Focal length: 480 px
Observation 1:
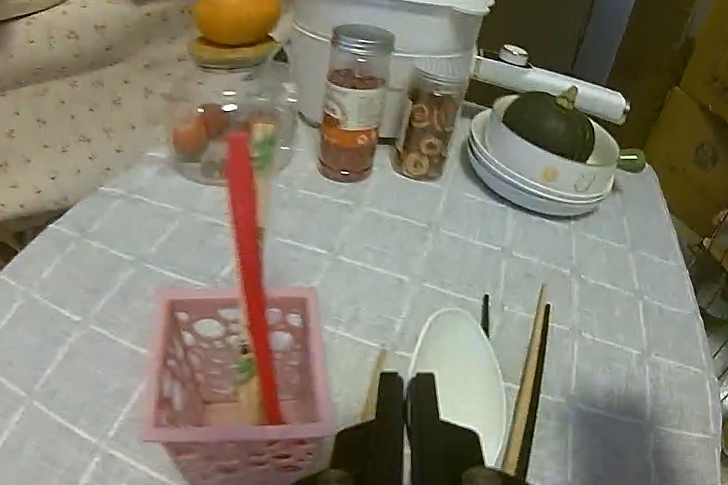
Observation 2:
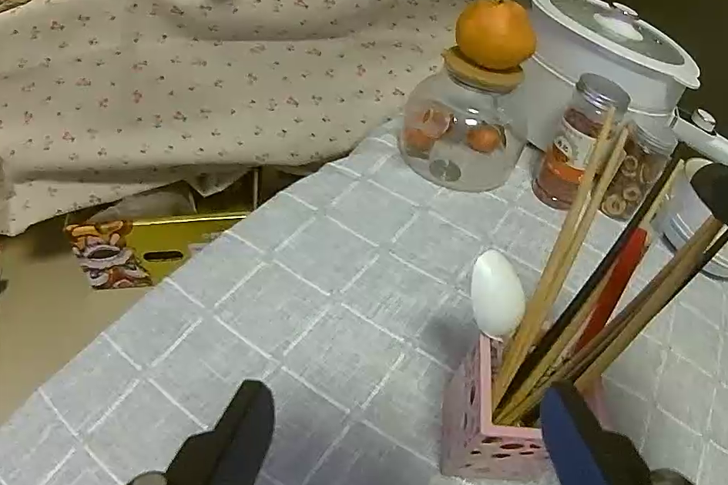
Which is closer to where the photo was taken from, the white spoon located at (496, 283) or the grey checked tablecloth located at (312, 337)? The white spoon.
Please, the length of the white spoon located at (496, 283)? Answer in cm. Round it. 5 cm.
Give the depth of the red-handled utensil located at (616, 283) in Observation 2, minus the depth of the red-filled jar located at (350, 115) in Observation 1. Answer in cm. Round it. -16 cm.
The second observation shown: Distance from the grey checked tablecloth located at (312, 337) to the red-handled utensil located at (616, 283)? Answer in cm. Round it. 22 cm.
